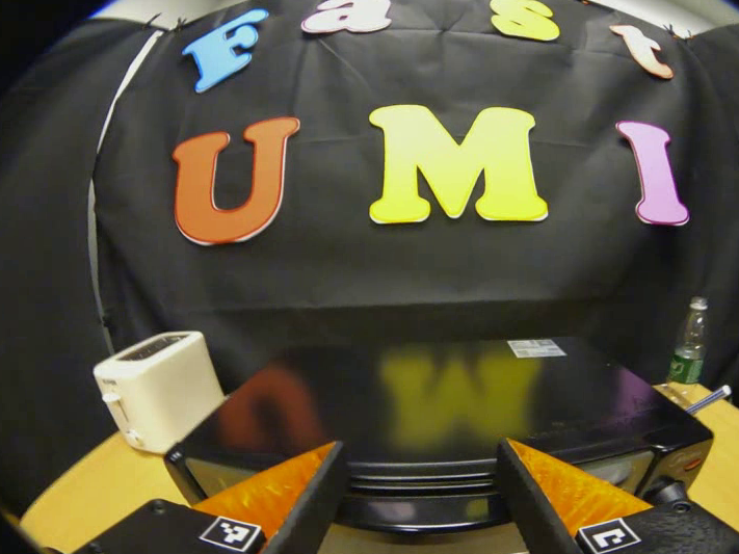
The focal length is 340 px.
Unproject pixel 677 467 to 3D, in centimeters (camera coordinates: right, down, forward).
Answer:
(16.6, 11.6, 9.2)

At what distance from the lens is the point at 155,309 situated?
65.3cm

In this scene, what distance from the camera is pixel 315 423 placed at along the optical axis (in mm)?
184

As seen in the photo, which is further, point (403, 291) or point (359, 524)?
point (403, 291)

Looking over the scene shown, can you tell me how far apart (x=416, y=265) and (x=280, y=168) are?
0.34 m

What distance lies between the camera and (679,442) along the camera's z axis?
95 mm

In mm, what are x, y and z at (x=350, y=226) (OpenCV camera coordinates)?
(-35, -104, 590)

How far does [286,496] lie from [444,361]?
20.6 centimetres

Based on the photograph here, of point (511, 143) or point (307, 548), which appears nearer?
point (307, 548)

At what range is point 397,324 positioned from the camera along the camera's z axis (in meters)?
0.57

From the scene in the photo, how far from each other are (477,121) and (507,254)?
30.4cm

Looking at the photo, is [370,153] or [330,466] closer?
[330,466]

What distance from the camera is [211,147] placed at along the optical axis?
62.4cm

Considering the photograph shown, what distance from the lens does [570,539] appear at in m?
0.05

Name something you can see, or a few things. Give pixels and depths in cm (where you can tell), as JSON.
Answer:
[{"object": "white toaster", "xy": [155, 390], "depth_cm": 35.7}, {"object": "oven", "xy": [434, 426], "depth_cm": 16.8}, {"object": "plastic bottle", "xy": [686, 343], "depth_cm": 31.2}, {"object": "metal utensil", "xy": [709, 399]}]

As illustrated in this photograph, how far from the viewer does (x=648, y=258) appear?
49.3 cm

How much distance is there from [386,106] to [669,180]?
628 mm

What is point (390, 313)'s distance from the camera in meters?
0.58
